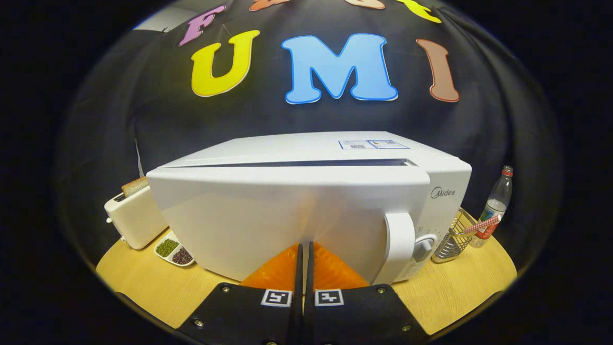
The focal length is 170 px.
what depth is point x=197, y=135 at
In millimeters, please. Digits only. 558
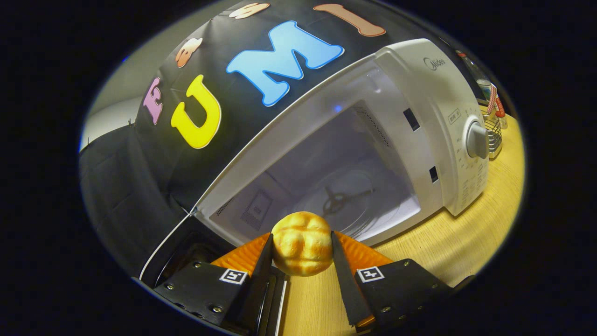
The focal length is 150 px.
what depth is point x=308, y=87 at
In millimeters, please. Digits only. 407
